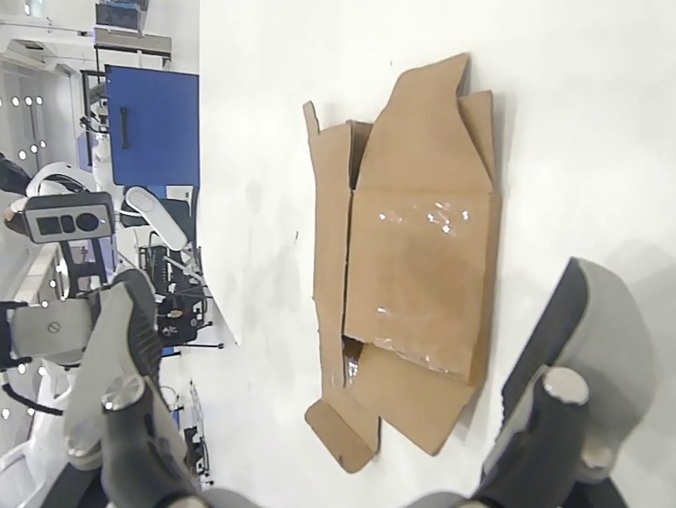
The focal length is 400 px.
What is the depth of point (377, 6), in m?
0.215
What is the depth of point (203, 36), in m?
0.638
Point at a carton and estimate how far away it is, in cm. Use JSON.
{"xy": [407, 191], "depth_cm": 17.8}
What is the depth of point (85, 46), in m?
5.746
